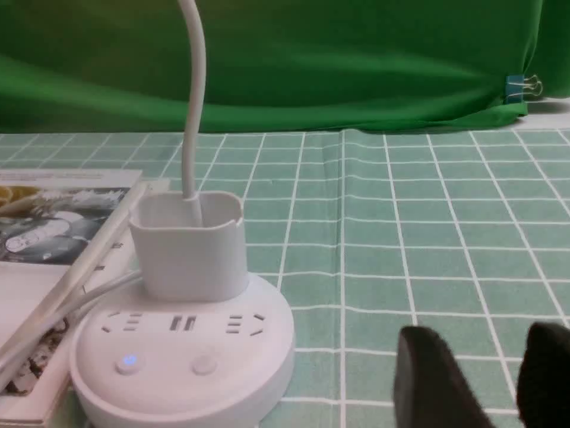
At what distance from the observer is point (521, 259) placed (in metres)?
0.42

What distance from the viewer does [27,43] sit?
663mm

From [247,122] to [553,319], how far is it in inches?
17.26

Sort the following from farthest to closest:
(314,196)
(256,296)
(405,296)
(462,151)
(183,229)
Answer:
(462,151)
(314,196)
(405,296)
(256,296)
(183,229)

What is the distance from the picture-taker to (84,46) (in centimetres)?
66.0

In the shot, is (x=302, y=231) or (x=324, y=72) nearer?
(x=302, y=231)

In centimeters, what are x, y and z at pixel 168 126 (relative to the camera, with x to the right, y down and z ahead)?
(-14.9, -11.2, 68.8)

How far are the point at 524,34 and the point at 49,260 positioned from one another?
53.9 centimetres

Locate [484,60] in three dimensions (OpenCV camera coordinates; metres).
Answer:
(0.228, -0.176, 0.624)

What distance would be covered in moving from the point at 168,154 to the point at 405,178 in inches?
10.68

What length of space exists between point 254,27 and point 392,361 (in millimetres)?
441

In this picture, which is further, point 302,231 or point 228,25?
point 228,25

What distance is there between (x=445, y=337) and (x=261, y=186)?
26.3cm

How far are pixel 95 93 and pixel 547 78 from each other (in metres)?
0.55

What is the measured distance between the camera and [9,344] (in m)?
0.31

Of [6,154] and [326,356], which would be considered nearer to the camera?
[326,356]

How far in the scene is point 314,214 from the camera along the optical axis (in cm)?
49.9

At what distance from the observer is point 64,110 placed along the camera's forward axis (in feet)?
2.25

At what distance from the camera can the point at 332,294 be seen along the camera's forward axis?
39.7 centimetres

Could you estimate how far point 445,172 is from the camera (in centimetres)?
55.5

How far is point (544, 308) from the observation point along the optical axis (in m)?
0.37

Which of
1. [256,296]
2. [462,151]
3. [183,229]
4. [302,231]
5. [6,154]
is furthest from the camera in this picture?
[6,154]

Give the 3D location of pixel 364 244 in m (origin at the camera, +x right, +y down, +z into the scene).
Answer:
(0.067, 0.025, 0.452)
